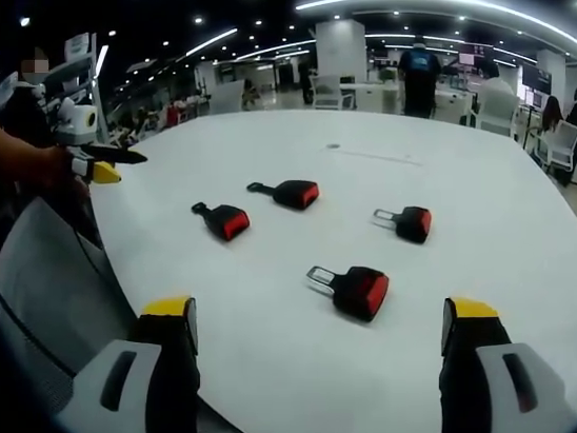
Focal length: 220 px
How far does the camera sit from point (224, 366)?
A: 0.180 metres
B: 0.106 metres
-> A
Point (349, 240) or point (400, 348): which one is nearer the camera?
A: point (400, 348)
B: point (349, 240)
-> A
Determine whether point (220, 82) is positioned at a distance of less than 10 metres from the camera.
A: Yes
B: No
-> A
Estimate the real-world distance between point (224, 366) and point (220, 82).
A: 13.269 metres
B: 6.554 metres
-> B
